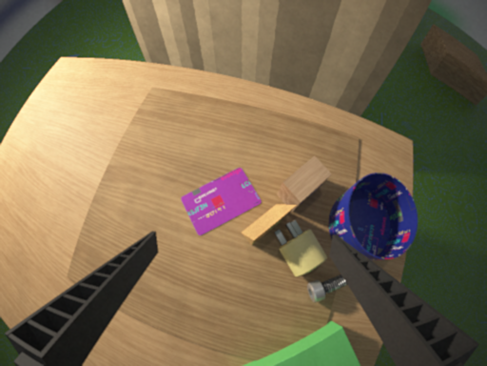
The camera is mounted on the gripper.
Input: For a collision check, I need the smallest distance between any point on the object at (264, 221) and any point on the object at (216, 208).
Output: 1.3 cm
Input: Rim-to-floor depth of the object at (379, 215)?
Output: 5.6 cm
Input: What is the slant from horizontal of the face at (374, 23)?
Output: 90°
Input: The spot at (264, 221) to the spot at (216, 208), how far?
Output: 6.5 cm
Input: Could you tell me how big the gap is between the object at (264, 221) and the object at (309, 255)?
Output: 0.5 cm
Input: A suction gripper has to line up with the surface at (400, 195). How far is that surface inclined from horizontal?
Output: 89°
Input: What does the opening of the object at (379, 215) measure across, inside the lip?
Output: 9.3 cm
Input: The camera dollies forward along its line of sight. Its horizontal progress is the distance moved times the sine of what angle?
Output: 20°
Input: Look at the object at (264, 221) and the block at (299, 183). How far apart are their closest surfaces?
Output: 0.9 cm
